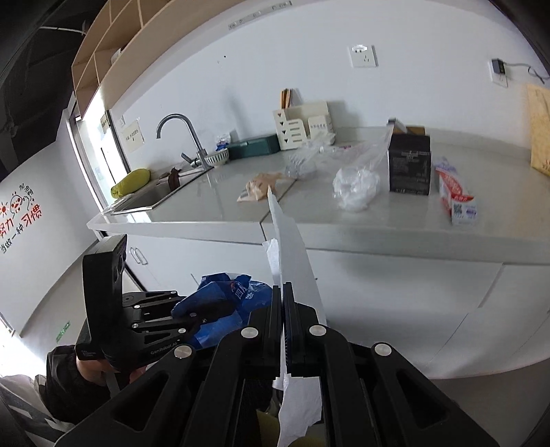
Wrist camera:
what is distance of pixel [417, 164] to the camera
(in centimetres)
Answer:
28.2
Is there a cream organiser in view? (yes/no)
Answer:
Yes.
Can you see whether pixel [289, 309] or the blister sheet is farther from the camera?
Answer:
Blister sheet not visible.
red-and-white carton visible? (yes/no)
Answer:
Yes.
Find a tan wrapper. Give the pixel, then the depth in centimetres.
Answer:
[257, 189], 42.3 cm
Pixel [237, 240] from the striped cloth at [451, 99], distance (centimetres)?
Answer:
Not in view.
